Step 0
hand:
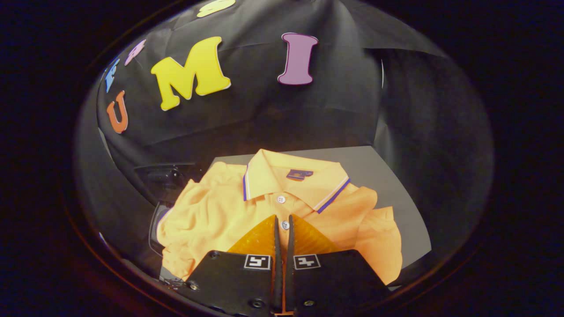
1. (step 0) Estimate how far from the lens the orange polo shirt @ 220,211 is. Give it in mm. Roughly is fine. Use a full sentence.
In camera coordinates, the orange polo shirt @ 220,211 has a depth of 164 mm.
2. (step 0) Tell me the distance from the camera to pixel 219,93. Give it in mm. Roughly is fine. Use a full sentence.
The image puts pixel 219,93 at a depth of 464 mm.
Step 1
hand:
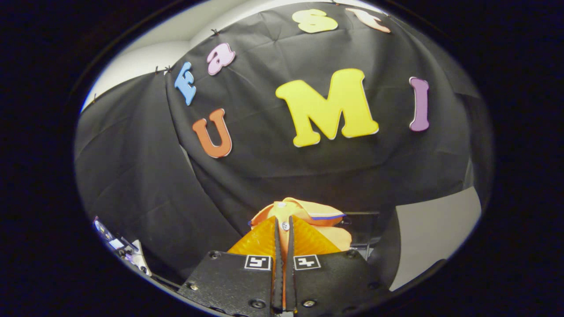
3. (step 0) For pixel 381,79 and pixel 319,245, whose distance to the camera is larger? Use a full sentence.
Seen from the camera, of pixel 381,79 and pixel 319,245 the further one is pixel 381,79.
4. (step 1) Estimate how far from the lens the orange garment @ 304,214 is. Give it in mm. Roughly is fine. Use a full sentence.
The orange garment @ 304,214 lies at roughly 143 mm from the camera.
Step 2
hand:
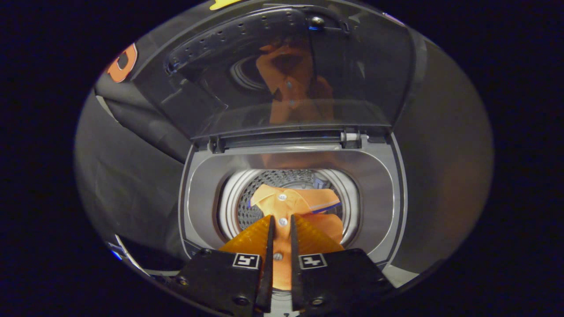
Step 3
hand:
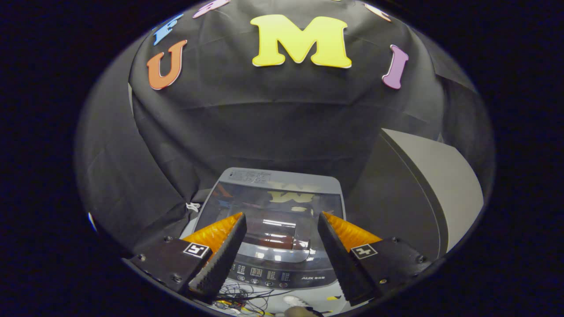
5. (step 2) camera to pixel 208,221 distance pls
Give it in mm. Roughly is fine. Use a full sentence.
Along the camera's viewing axis, pixel 208,221 is 209 mm out.
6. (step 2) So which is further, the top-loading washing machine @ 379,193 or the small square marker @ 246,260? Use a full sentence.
Seen from the camera, of the top-loading washing machine @ 379,193 and the small square marker @ 246,260 the further one is the top-loading washing machine.
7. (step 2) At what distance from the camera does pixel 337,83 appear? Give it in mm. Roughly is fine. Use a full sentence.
Looking through the camera, pixel 337,83 is about 121 mm away.
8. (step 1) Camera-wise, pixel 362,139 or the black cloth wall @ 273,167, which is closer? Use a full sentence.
Of pixel 362,139 and the black cloth wall @ 273,167, the lower depth value goes to pixel 362,139.
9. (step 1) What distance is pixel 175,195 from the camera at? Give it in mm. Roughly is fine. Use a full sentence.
Along the camera's viewing axis, pixel 175,195 is 682 mm out.
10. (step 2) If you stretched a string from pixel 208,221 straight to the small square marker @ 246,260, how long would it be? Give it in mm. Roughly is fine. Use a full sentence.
The Euclidean distance from pixel 208,221 to the small square marker @ 246,260 measures 202 mm.
